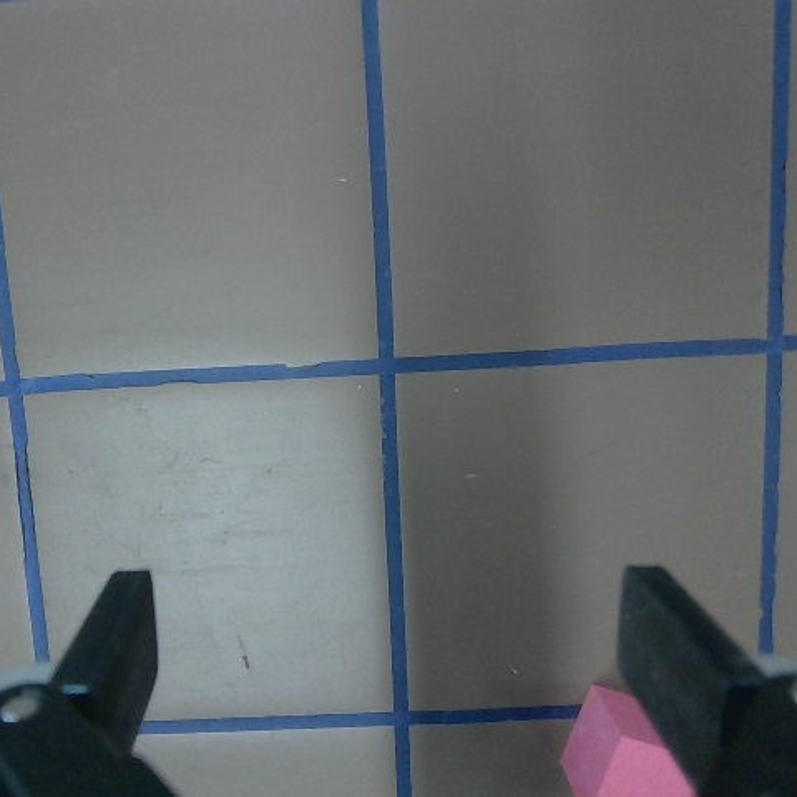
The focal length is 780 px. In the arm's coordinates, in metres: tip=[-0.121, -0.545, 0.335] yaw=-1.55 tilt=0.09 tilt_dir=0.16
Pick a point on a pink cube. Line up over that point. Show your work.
Pink cube: at (618, 756)
Where the gripper would land: (368, 396)
Offset right in the picture ≈ 0.143 m
Offset up in the picture ≈ -0.205 m
Picture right, in the arm's axes = (cos(yaw), sin(yaw)) = (cos(-1.55), sin(-1.55)) = (0.021, -1.000)
Picture up, in the arm's axes = (-sin(yaw), cos(yaw)) = (1.000, 0.021)
Move = offset right · picture right + offset up · picture up = 0.143 · (0.021, -1.000) + (-0.205) · (1.000, 0.021) = (-0.202, -0.147) m
New position = tip + move = (-0.121, -0.545) + (-0.202, -0.147) = (-0.323, -0.692) m
Distance to move = √((-0.202)² + (-0.147)²) = 0.250 m
Already lined up (within 0.02 m)? 0.250 ≥ 0.02, so no
